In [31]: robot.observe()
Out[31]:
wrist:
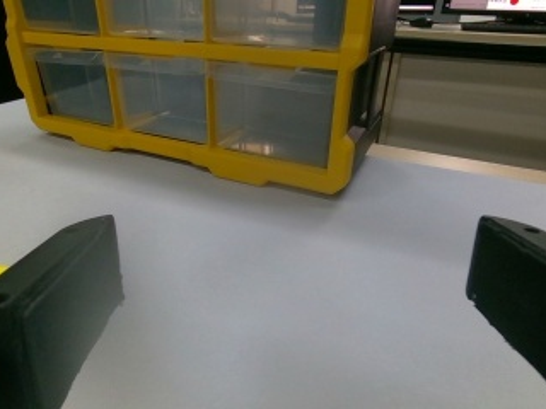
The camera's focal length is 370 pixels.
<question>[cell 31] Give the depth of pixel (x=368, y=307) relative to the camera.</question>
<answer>Close to 0.214 metres.</answer>
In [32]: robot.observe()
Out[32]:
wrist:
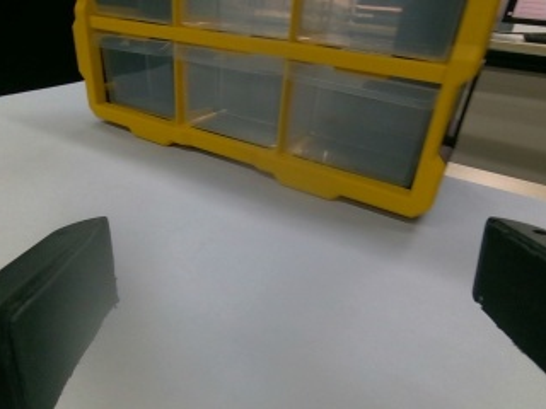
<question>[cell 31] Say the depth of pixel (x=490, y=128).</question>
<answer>Maybe 1.389 metres.</answer>
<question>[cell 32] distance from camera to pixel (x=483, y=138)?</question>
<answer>Close to 1.393 metres.</answer>
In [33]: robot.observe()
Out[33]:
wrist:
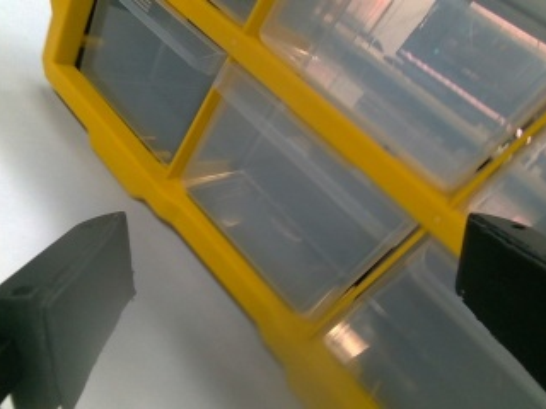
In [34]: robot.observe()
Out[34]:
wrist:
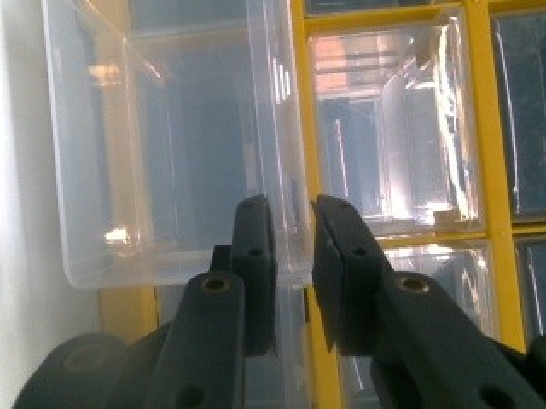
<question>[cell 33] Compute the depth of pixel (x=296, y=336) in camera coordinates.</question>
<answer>Approximately 0.187 metres.</answer>
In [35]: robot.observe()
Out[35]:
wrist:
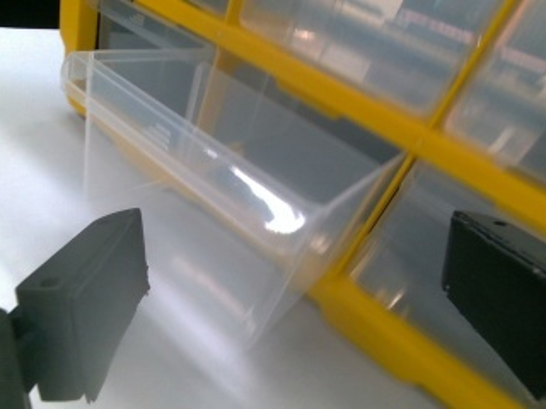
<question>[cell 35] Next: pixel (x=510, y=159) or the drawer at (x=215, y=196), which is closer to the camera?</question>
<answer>The drawer at (x=215, y=196) is in front.</answer>
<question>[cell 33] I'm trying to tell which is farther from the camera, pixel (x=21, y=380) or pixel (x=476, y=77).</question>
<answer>Farther: pixel (x=476, y=77)</answer>
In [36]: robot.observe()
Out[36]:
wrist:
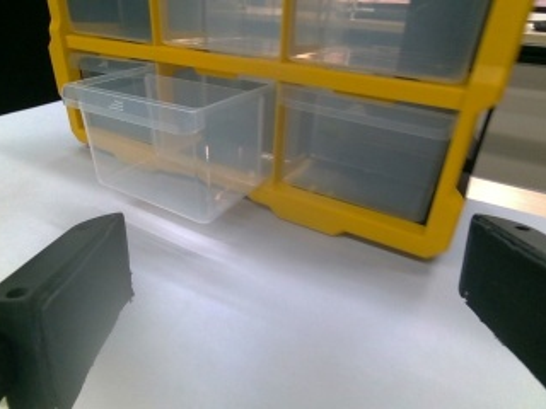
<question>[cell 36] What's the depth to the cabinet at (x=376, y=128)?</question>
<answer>Its depth is about 0.247 metres.</answer>
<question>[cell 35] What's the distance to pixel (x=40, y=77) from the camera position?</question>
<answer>Roughly 0.328 metres.</answer>
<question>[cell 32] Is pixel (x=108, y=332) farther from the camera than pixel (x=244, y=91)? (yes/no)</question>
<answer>no</answer>
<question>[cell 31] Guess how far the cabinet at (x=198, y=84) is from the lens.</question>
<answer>It's roughly 0.337 metres from the lens.</answer>
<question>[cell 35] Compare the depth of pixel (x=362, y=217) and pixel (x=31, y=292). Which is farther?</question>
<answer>It's pixel (x=362, y=217).</answer>
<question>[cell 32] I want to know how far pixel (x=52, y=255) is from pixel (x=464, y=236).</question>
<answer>About 0.287 metres.</answer>
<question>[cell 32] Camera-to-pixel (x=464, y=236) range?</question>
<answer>It's roughly 0.286 metres from the lens.</answer>
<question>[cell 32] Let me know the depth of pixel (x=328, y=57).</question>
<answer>0.278 metres, roughly.</answer>
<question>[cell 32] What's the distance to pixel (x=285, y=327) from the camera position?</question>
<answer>I'd say 0.196 metres.</answer>
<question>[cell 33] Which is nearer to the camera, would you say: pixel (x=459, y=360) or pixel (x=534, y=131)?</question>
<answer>The closer one is pixel (x=534, y=131).</answer>
